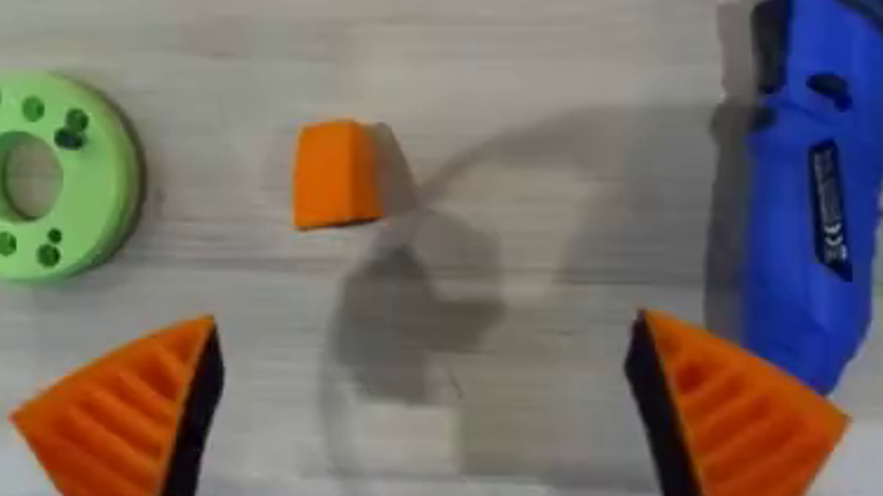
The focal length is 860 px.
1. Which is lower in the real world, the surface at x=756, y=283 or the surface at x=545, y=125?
The surface at x=545, y=125.
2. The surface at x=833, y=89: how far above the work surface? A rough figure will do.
4 cm.
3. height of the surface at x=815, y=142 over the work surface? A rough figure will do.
4 cm.
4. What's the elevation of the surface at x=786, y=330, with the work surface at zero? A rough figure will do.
4 cm.
